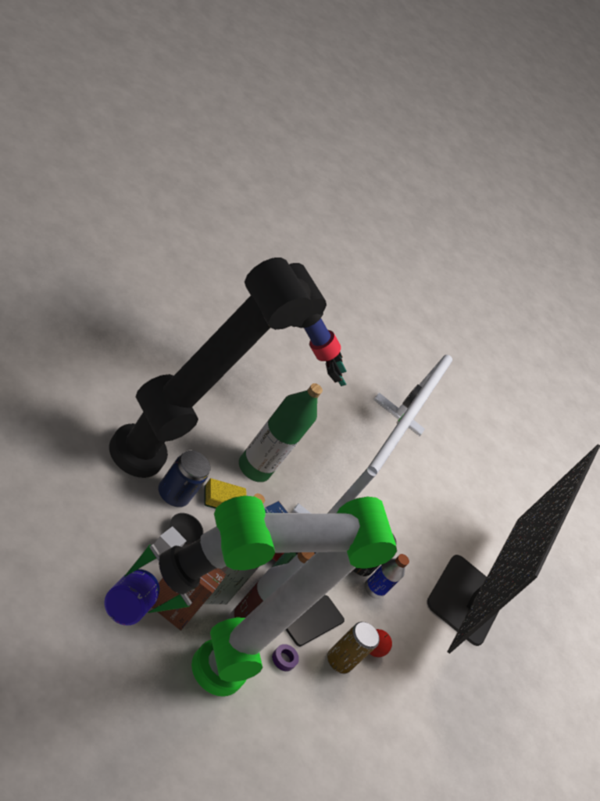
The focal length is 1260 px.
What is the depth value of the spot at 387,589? It's 9.6 feet away.
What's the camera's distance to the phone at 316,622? Estimated at 9.2 feet.
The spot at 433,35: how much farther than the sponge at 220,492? by 7.1 feet
